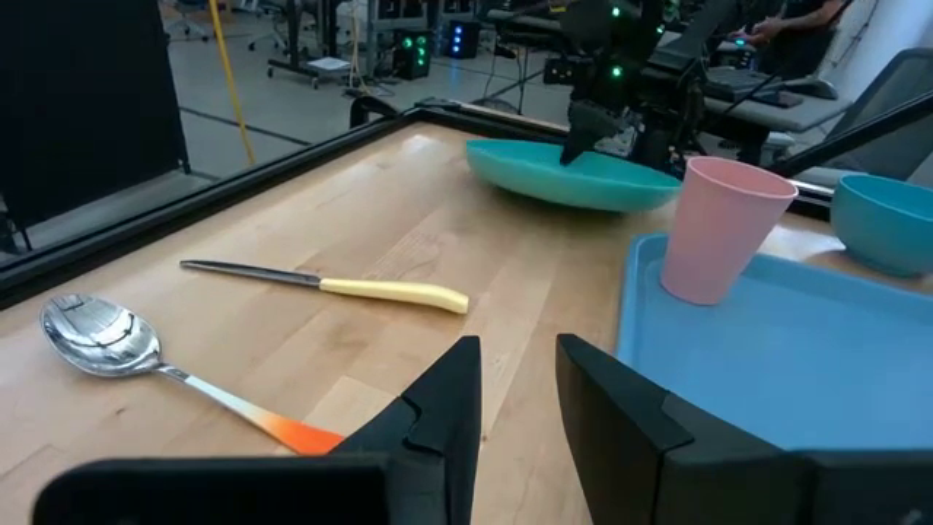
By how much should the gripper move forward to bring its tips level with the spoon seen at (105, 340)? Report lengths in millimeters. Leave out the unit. 128
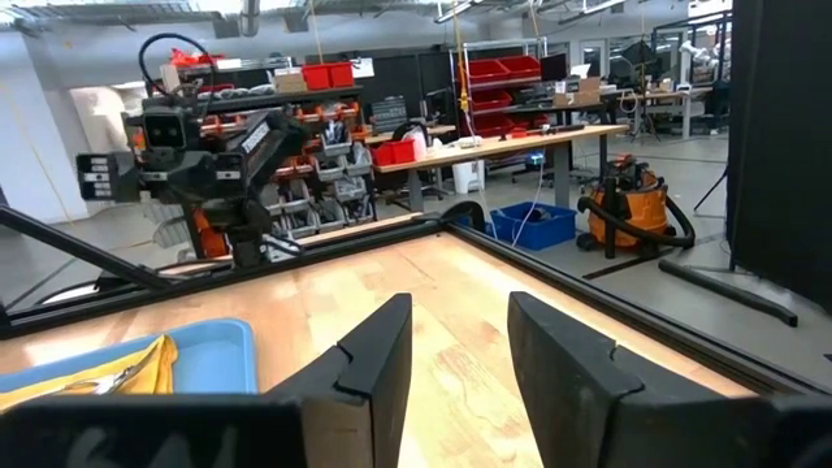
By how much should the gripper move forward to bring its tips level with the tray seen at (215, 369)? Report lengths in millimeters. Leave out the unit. 281
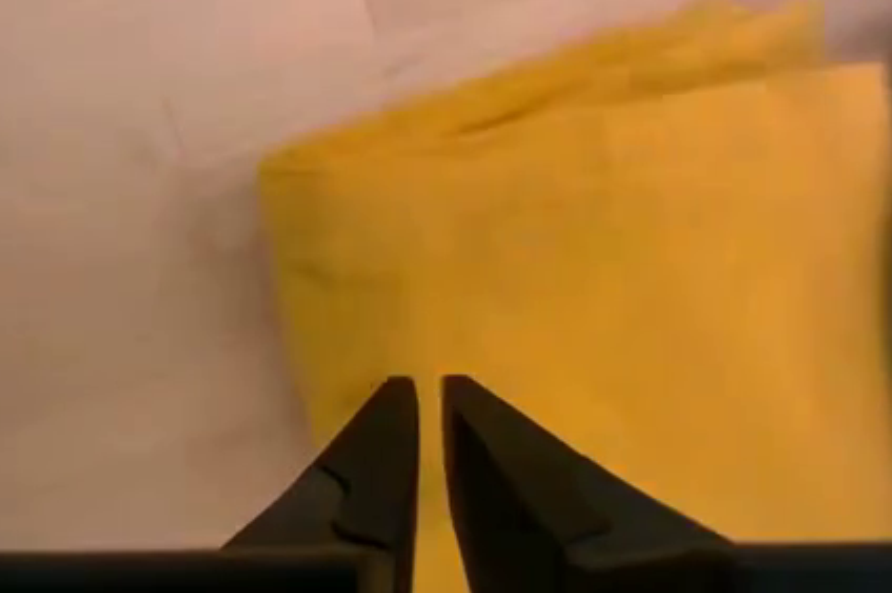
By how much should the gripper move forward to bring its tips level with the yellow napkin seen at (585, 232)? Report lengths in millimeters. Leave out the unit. 24
